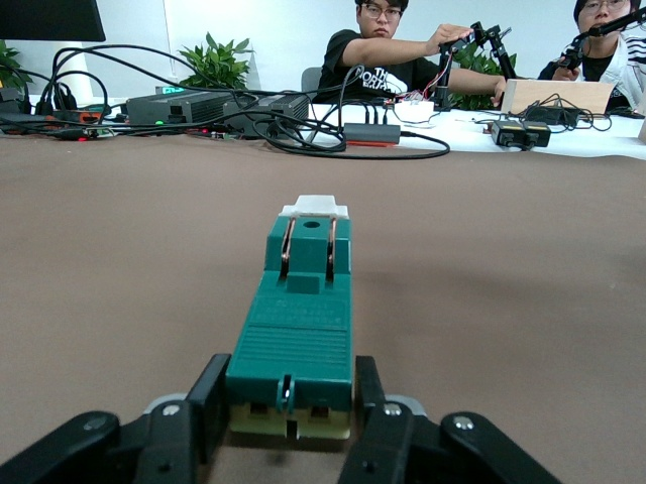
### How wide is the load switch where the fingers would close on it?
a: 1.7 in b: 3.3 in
a

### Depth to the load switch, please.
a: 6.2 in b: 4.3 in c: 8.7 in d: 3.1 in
a

